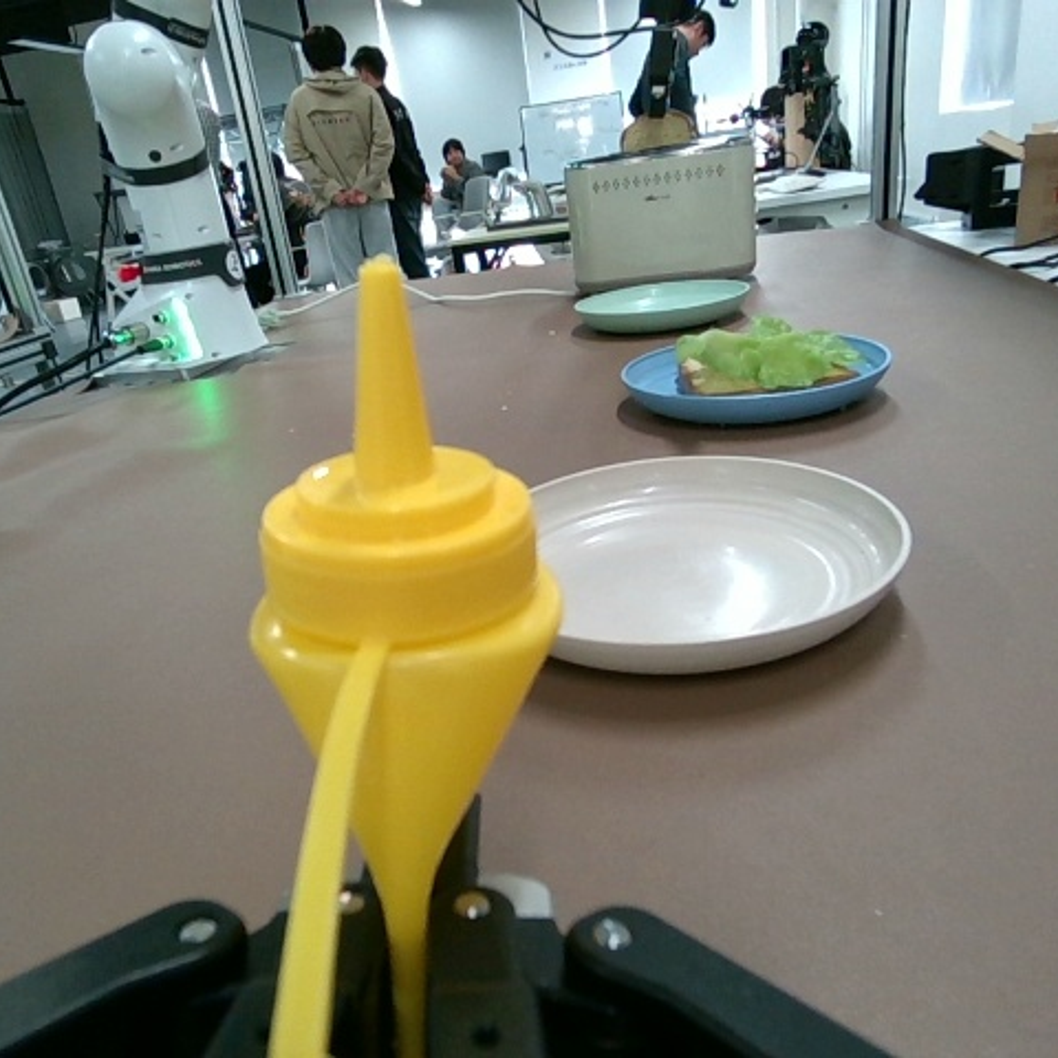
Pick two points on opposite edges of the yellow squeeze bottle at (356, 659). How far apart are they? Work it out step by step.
True size ~ 3.6 cm
Endpoints: (254, 650), (532, 677)
Size in pixels = sqrt((532 - 254)**2 + (677 - 650)**2) = 279 px
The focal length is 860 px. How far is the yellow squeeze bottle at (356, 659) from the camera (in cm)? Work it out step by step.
Distance from the camera = focal length * true size / size in pixels = 860 * 3.6 / 279 = 11.1 cm
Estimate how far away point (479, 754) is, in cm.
11.4
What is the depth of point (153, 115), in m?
0.981
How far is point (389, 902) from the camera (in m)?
0.117
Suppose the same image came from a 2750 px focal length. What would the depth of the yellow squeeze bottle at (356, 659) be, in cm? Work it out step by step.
Distance from the camera = focal length * true size / size in pixels = 2750 * 3.6 / 279 = 35.5 cm
